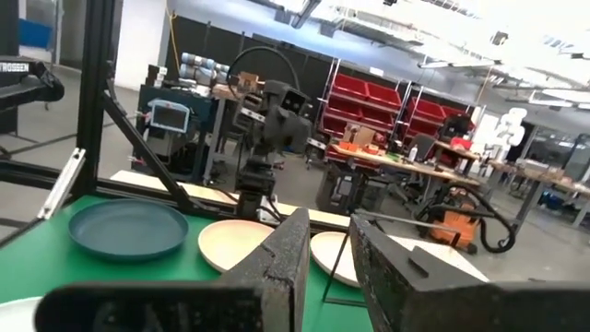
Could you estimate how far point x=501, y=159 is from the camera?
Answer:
The camera depth at point x=501, y=159 is 309.0 cm.
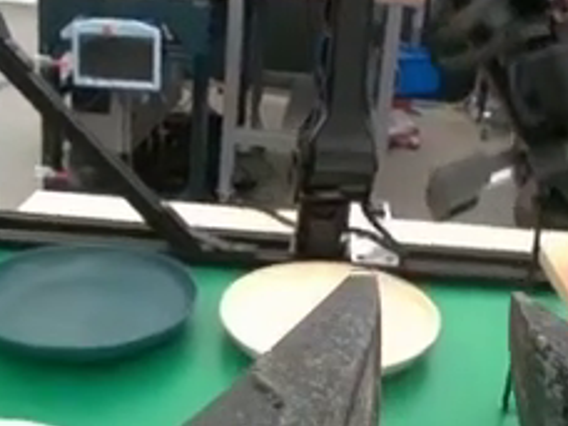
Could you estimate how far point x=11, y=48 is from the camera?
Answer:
The camera depth at point x=11, y=48 is 77.7 cm.
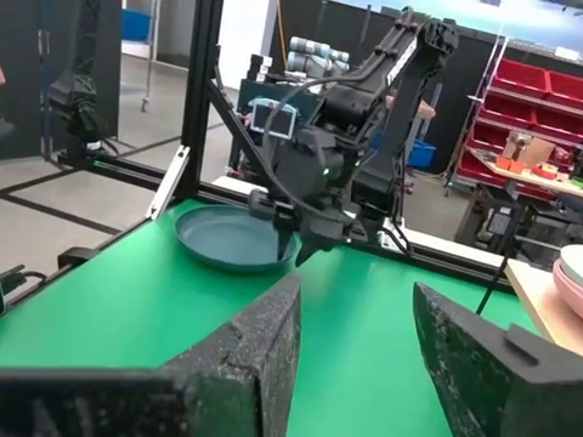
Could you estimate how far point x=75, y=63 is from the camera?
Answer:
The camera depth at point x=75, y=63 is 71.8 cm.
